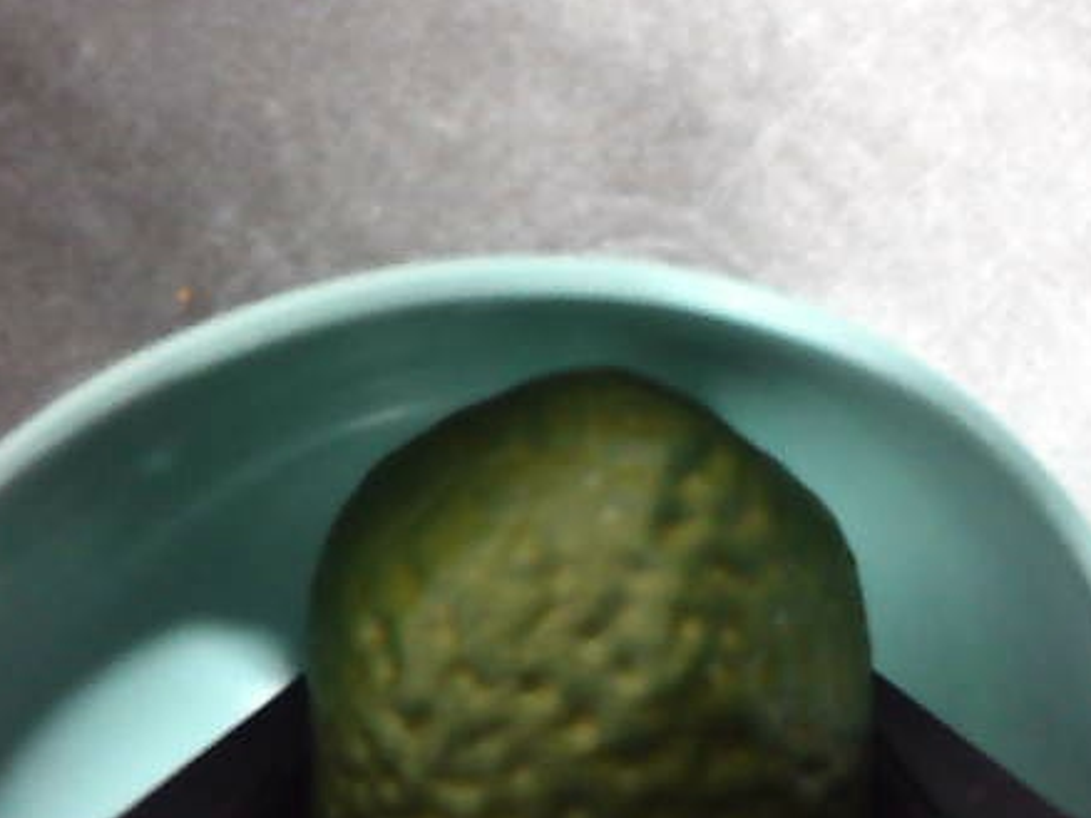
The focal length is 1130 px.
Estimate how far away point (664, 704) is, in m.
0.076
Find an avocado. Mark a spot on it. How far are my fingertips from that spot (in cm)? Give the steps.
Where the fingertips would meet: pixel (597, 677), depth ≈ 12.3 cm
Avocado: pixel (587, 627), depth ≈ 7.7 cm
Ahead = object depth - fingertip depth = 7.7 - 12.3 = -4.6 cm
Right of the fingertips ≈ -0.1 cm
Down from the fingertips ≈ -1.4 cm
Total distance = sqrt(ahead^2 + right^2 + down^2) = sqrt((-4.6)^2 + (-0.1)^2 + (-1.4)^2) = 4.8 cm
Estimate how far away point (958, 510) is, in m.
0.161
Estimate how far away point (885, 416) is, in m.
0.156
